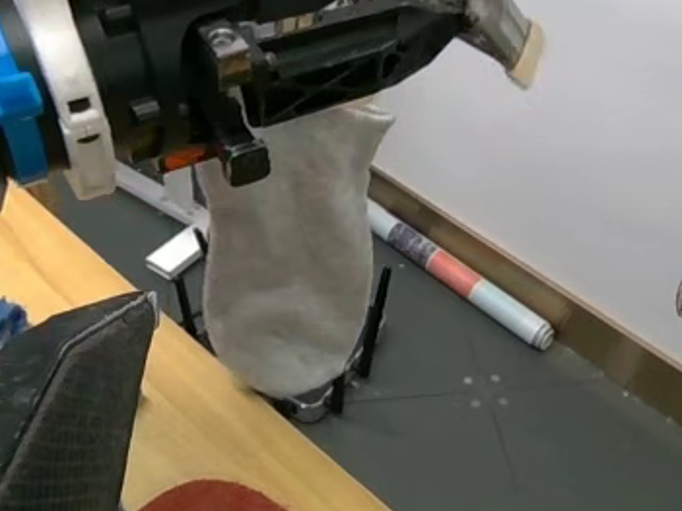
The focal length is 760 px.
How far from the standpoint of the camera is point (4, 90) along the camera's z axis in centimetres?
17.0

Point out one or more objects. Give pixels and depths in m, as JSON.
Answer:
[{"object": "light grey sock", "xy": [288, 243], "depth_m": 0.313}]

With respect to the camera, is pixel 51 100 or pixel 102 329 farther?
pixel 51 100

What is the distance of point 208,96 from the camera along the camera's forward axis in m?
0.190

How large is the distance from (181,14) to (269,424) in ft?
0.752

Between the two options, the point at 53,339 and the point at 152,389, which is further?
the point at 152,389

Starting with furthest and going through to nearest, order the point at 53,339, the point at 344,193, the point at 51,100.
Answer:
the point at 344,193, the point at 51,100, the point at 53,339

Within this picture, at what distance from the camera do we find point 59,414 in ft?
0.240

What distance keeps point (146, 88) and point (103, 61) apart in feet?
0.041

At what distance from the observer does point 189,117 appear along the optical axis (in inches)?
7.78

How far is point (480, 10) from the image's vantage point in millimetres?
216

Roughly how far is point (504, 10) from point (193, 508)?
0.786 feet

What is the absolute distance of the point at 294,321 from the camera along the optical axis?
13.72 inches

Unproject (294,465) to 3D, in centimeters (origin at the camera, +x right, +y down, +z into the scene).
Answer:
(-2.1, 9.7, 35.1)

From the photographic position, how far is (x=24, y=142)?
0.182 metres

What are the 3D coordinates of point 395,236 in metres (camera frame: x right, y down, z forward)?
(0.101, -0.036, 1.401)

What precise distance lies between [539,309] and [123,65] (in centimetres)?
119.3

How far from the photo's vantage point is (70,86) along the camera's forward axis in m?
0.173
